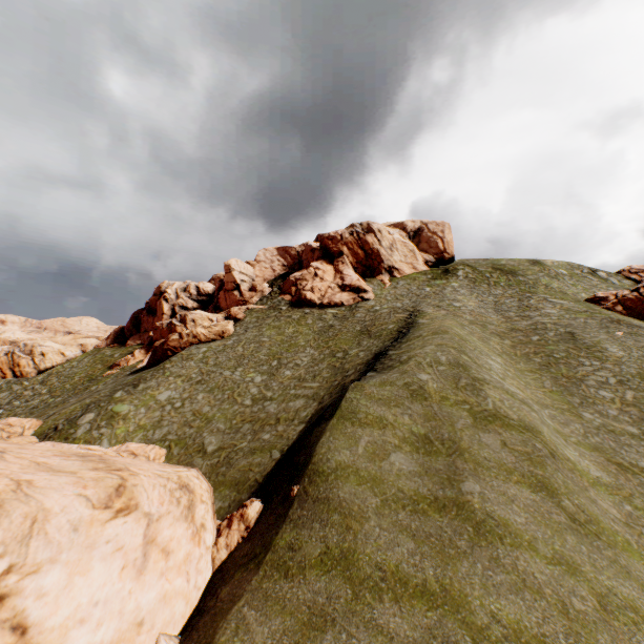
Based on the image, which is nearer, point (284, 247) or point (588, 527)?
point (588, 527)

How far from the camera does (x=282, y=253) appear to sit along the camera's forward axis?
6514cm

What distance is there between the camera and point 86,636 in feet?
27.4

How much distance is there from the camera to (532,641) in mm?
8179

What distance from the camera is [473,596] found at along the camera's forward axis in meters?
9.00

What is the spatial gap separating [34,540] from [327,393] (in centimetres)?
2050

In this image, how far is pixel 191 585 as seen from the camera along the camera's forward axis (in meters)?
11.6

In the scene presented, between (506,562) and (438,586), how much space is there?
92.1 inches

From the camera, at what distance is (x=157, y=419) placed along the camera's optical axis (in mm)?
28899

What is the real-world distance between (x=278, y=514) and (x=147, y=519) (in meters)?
4.58

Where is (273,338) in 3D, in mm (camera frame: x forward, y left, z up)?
(41717, 6045, -2065)

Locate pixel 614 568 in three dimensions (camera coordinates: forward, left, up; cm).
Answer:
(1073, -918, -777)

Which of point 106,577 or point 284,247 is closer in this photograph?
point 106,577

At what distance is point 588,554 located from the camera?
1096 cm

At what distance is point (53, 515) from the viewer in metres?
9.03

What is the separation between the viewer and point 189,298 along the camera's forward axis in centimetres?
6437

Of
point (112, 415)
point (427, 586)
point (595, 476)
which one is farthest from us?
point (112, 415)

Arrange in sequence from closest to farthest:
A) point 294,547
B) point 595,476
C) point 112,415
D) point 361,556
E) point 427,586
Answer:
point 427,586 → point 361,556 → point 294,547 → point 595,476 → point 112,415

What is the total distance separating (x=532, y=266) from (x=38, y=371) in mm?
85105

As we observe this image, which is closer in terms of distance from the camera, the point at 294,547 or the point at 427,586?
the point at 427,586

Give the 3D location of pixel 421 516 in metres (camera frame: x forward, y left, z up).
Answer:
(11.68, -3.43, -6.70)

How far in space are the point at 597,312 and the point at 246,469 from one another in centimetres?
4023

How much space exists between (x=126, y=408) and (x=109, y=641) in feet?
81.2
